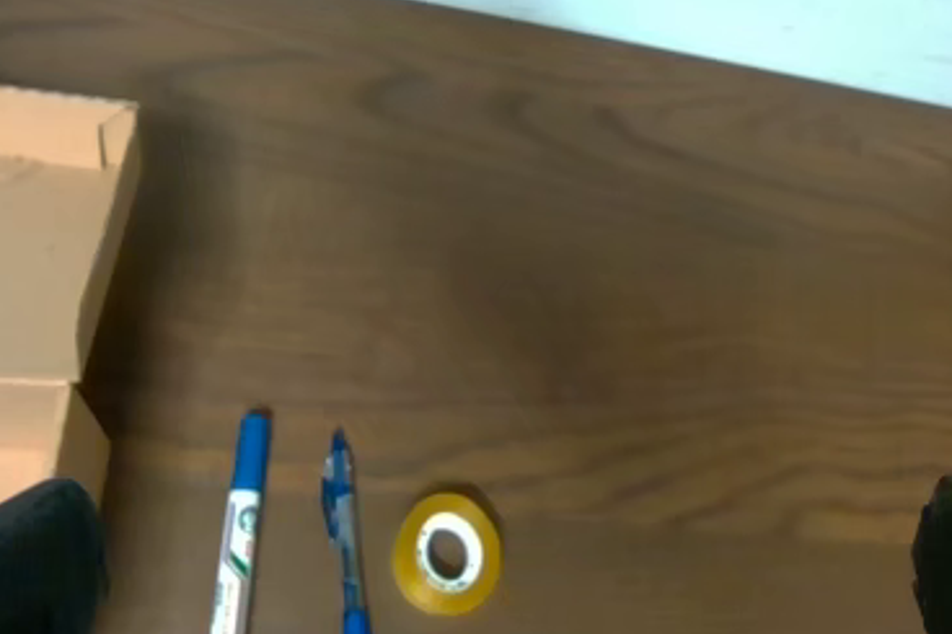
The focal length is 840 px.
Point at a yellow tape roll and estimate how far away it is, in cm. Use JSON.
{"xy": [443, 593], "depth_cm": 41.5}
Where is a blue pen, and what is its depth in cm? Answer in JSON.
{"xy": [231, 614], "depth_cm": 39.1}
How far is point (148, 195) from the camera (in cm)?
48.9
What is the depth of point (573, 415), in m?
0.489
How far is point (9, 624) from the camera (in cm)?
8.0
